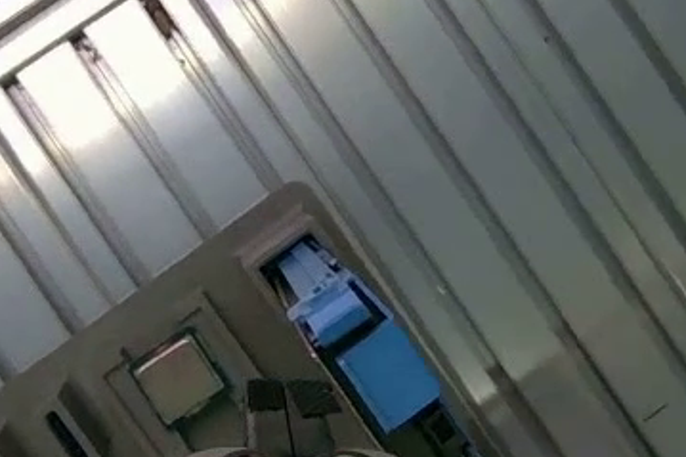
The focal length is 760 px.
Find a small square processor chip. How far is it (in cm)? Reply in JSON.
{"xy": [178, 377], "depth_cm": 35.2}
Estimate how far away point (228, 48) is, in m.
0.383
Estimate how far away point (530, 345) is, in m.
0.380
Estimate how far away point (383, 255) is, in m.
0.378
